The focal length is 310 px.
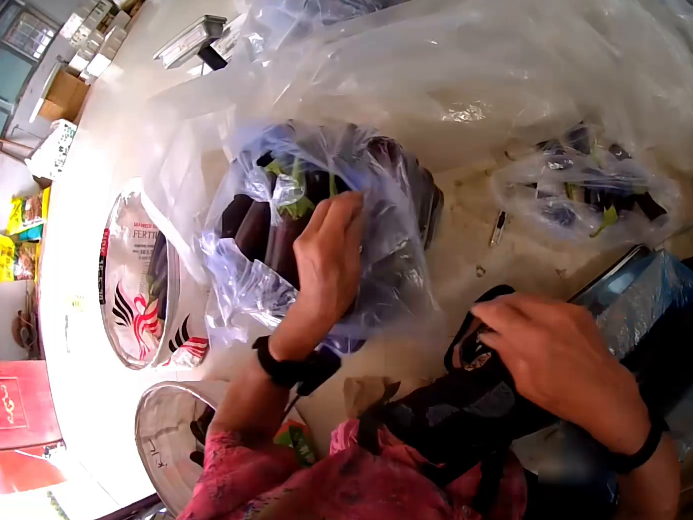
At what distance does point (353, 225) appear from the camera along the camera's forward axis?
0.310 m

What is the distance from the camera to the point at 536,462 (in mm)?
521

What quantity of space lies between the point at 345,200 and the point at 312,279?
0.277ft

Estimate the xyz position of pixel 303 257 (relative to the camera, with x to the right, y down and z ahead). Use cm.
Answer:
(-4.2, -0.3, 30.0)

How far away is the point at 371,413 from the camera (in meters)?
0.402

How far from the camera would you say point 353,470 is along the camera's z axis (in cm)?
28.9

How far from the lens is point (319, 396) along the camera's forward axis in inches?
30.20

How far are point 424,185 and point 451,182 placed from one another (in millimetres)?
248

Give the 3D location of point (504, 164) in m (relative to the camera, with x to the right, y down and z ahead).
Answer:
(0.390, -0.244, 0.670)

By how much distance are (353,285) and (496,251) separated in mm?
496

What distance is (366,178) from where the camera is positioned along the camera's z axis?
1.256 feet

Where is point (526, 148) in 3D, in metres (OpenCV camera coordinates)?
(0.435, -0.279, 0.627)

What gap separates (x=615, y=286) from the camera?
0.470 m

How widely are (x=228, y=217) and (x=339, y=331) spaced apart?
0.280 metres

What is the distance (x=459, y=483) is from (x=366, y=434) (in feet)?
0.475

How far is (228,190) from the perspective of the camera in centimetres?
53.4

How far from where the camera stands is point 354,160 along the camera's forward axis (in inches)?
15.40
